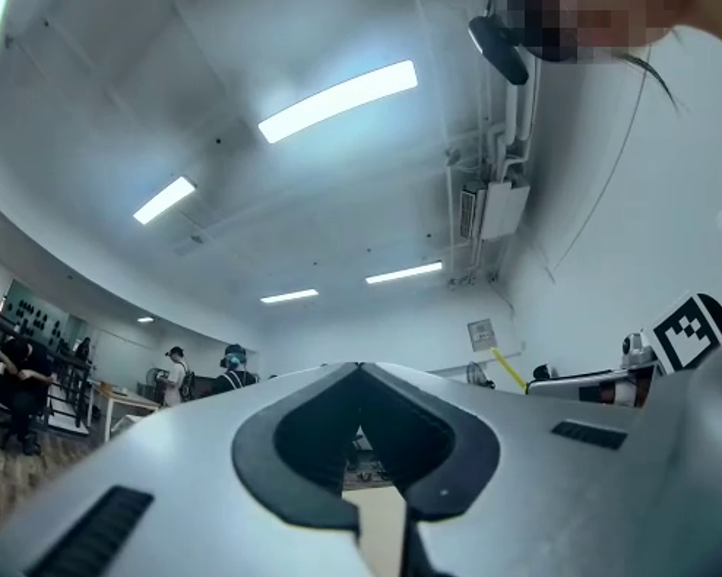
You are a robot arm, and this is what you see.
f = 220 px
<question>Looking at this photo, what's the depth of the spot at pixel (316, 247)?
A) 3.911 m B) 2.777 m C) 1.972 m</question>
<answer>A)</answer>
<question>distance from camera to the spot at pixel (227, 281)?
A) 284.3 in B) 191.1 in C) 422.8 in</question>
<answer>B)</answer>
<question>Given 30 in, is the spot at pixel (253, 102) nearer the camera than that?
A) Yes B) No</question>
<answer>B)</answer>
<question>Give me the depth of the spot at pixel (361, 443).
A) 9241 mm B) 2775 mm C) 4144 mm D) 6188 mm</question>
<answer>C)</answer>
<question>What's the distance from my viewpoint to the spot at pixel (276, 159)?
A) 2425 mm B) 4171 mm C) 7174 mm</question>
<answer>A)</answer>
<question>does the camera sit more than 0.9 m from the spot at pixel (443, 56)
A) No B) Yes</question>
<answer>B)</answer>
